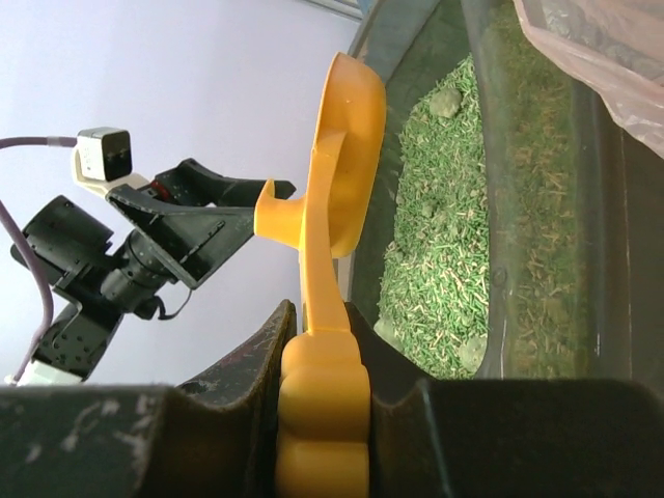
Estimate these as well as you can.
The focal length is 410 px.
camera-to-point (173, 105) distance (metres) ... 0.77
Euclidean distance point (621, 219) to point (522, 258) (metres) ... 0.03
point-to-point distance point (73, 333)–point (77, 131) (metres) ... 0.50
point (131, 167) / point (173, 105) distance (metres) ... 0.45
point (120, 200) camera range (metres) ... 0.32
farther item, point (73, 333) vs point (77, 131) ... point (77, 131)
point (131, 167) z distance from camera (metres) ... 0.39
